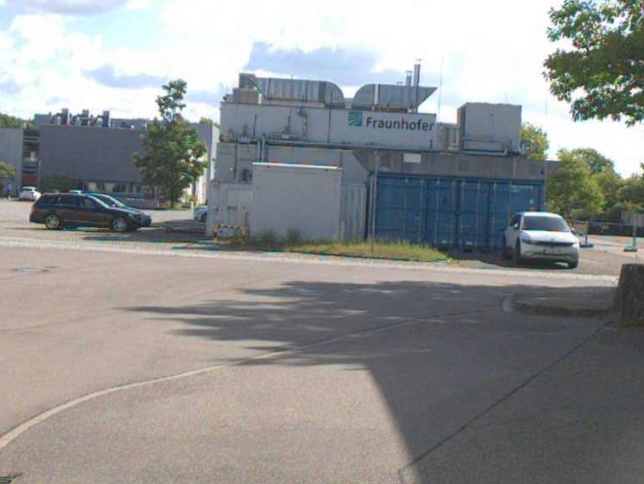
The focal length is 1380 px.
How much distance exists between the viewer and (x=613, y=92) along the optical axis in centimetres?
2898

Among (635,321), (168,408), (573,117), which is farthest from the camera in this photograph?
(573,117)

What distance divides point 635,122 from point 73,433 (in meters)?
24.7

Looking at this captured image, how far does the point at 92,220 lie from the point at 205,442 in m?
48.3

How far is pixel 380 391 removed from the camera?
1158 centimetres

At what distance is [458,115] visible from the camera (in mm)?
56584

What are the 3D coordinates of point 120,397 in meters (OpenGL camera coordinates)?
(-1.61, -1.18, -11.03)

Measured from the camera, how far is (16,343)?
46.4 feet

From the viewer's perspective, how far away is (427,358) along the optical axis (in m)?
14.4

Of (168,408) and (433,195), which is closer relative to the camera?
(168,408)

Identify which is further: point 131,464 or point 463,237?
point 463,237

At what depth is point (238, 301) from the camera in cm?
2067

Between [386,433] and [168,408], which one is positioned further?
[168,408]

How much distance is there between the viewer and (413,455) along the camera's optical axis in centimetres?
863

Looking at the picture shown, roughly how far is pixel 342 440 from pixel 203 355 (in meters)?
5.30

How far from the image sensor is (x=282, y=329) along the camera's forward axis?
1723 centimetres

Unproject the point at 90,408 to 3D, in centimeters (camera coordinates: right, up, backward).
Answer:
(-175, -120, -1048)

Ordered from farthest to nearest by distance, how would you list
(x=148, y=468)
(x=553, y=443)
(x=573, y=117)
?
(x=573, y=117) > (x=553, y=443) > (x=148, y=468)

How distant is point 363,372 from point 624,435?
3840 mm

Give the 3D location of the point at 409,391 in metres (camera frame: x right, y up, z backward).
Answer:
(0.74, -1.20, -11.76)

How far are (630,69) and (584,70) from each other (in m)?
1.17

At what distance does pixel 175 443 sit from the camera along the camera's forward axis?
29.6 ft

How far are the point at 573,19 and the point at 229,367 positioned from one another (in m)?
19.0
